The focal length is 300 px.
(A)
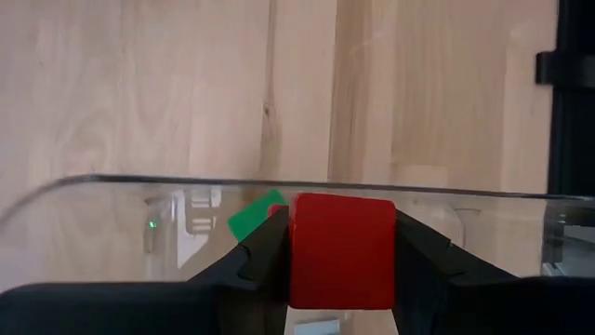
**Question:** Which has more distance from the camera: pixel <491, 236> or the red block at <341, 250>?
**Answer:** pixel <491, 236>

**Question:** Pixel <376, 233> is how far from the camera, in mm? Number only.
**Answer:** 82

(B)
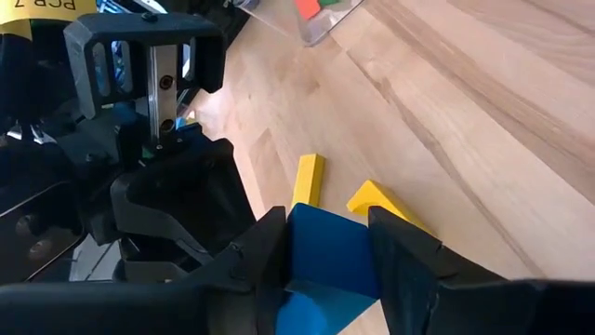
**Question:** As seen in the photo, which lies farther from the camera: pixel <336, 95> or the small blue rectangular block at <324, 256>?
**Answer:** pixel <336, 95>

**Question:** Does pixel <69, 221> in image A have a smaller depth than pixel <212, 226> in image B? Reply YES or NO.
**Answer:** NO

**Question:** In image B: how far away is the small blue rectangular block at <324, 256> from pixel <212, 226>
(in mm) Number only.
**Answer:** 66

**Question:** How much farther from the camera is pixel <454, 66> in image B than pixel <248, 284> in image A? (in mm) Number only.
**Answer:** 189

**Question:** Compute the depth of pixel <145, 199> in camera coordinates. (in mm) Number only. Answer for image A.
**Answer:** 193

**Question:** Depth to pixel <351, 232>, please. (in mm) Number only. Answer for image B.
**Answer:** 98

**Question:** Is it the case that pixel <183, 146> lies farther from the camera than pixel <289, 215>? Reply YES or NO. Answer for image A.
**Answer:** YES

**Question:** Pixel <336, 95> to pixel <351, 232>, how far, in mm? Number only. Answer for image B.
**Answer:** 262

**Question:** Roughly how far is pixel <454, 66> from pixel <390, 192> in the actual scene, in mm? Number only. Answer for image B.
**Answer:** 116

